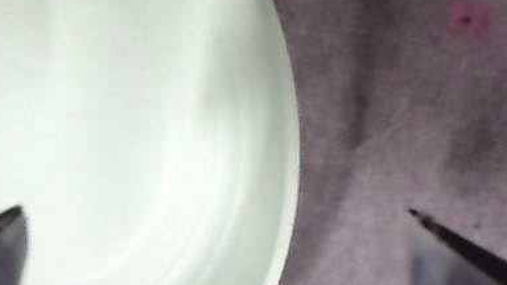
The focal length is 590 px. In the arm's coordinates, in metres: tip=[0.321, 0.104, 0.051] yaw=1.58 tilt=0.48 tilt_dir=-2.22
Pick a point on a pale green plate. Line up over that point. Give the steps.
Pale green plate: at (42, 57)
Spot straight below the gripper: (262, 196)
Gap right in the picture ≈ -0.079 m
Gap up in the picture ≈ 0.037 m
Picture right, in the arm's axes = (cos(yaw), sin(yaw)) = (cos(1.58), sin(1.58)) = (-0.009, 1.000)
Picture up, in the arm's axes = (-sin(yaw), cos(yaw)) = (-1.000, -0.009)
Move = gap right × picture right + gap up × picture up = -0.079 × (-0.009, 1.000) + 0.037 × (-1.000, -0.009) = (-0.036, -0.079) m
Goal = tip + move = (0.321, 0.104) + (-0.036, -0.079) = (0.285, 0.025) m
Length of the move = √((-0.036)² + (-0.079)²) = 0.087 m
Already lined up (within 0.02 m)? 0.087 ≥ 0.02, so no
